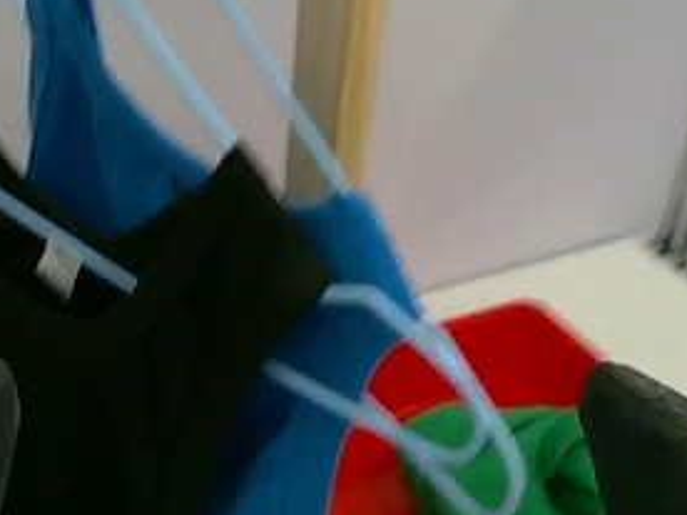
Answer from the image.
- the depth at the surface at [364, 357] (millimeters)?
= 302
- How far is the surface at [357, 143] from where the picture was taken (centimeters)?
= 41.6
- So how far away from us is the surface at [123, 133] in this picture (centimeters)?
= 41.0
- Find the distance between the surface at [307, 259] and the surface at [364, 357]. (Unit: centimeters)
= 3.7
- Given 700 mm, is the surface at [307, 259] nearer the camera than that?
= yes
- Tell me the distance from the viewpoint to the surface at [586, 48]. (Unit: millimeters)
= 937
